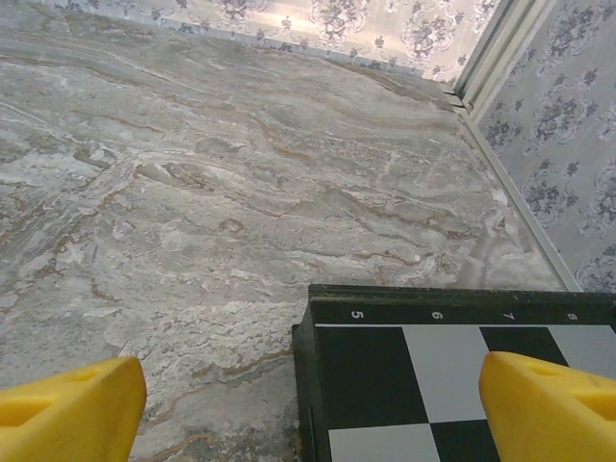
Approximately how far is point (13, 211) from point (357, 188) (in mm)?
217

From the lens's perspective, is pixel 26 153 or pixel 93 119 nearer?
pixel 26 153

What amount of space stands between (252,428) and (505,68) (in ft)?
1.591

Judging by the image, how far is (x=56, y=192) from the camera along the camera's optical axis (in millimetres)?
220

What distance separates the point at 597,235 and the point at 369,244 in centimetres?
23.4

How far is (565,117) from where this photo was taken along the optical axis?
37.4cm

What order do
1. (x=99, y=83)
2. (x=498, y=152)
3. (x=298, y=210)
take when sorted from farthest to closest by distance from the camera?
(x=498, y=152) > (x=99, y=83) > (x=298, y=210)

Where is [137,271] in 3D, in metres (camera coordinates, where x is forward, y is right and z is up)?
(0.199, -0.092, -0.022)

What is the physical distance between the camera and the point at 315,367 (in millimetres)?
147

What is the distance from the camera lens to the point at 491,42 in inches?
17.83

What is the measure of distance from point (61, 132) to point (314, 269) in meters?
0.196

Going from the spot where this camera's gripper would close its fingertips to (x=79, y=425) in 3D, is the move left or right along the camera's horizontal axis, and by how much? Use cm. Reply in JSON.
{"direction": "left", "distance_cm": 4.4}

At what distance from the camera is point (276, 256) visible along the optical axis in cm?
22.7

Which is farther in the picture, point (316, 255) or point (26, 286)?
point (316, 255)

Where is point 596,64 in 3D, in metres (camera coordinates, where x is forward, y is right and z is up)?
(0.348, 0.268, 0.156)

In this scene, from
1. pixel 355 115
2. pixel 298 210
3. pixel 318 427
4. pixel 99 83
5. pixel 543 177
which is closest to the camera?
pixel 318 427

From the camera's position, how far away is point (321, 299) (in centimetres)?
16.5

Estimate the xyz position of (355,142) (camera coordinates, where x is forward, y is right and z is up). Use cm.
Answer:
(32.7, 4.0, 7.7)

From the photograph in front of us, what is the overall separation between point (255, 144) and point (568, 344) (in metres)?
0.236

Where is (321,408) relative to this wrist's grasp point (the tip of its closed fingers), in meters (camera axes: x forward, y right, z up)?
(0.042, 0.004, -0.029)

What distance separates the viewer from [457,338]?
16.7cm

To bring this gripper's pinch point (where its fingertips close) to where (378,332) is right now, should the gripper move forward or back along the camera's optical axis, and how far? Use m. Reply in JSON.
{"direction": "forward", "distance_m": 0.068}

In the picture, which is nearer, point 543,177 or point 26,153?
point 26,153

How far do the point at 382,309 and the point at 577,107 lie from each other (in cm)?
33.8

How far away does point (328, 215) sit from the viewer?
261mm

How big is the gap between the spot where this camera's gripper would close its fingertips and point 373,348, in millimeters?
68

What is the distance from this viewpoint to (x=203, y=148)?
0.276 metres
